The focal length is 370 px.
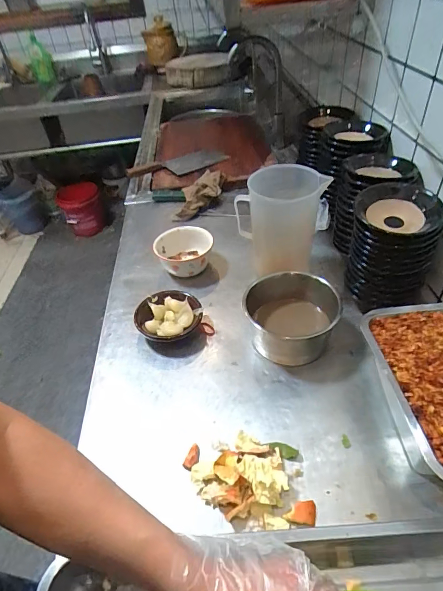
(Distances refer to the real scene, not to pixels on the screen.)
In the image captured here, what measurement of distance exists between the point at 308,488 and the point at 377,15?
0.924m

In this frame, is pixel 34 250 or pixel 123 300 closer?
pixel 123 300

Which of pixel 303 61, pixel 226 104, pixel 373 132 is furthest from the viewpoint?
pixel 226 104

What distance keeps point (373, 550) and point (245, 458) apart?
6.60 inches

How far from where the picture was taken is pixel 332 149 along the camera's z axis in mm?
760

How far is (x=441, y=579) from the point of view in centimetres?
38.7

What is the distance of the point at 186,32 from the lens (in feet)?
6.376

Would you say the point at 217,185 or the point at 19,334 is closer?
the point at 217,185

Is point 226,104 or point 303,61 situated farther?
point 226,104

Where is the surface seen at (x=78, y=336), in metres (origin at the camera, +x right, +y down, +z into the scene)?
(-0.793, 0.231, 2.062)

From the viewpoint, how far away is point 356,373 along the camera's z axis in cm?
59.0

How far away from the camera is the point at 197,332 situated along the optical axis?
2.248 feet

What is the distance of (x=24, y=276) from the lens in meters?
2.207

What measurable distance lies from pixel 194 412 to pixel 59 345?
1.707 metres

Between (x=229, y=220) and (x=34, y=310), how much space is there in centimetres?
156.8

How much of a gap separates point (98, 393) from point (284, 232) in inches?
18.01

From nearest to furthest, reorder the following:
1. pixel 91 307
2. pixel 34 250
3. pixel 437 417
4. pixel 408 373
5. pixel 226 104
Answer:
pixel 437 417 < pixel 408 373 < pixel 226 104 < pixel 91 307 < pixel 34 250

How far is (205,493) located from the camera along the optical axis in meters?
0.460

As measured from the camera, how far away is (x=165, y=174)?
1142 millimetres

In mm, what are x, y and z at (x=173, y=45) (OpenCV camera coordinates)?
(-233, -1210, 1791)

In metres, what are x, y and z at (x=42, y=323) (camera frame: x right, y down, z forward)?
(-0.996, 0.158, 2.062)

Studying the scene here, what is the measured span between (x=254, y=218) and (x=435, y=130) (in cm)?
33.9

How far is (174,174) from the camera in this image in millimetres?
1128
